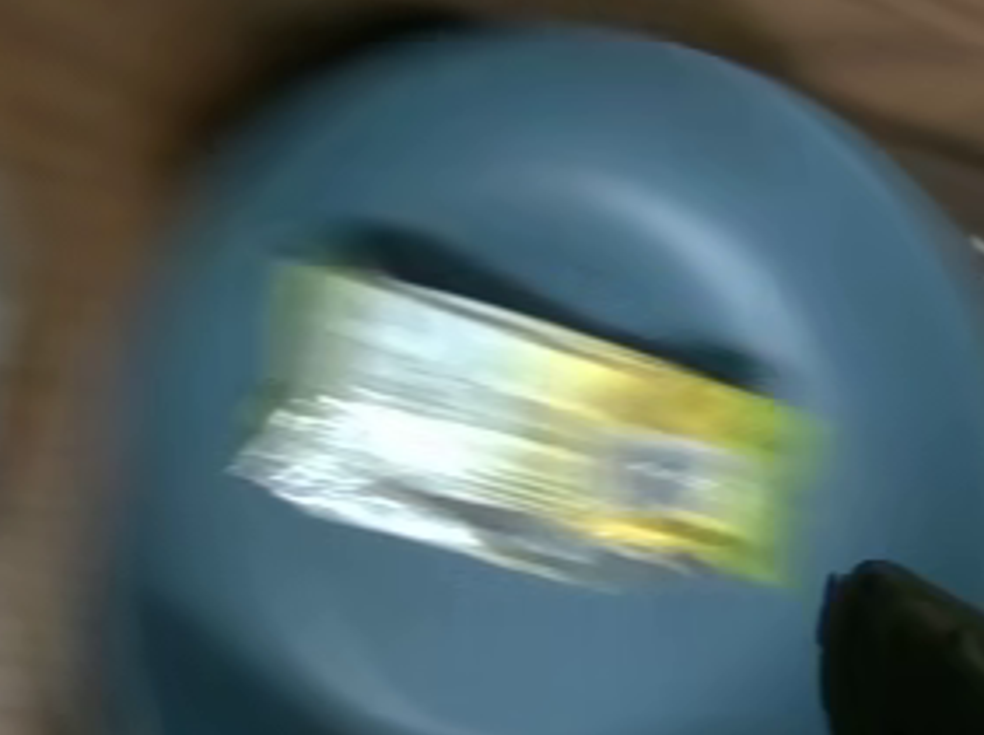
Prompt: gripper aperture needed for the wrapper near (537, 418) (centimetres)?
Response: It's about 6.1 cm across.

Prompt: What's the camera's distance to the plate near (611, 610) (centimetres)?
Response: The depth is 27.7 cm.

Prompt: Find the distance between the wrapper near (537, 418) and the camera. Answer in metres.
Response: 0.254 m from the camera.

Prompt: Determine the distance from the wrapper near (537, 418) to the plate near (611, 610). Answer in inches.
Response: I'd say 2.4 in.

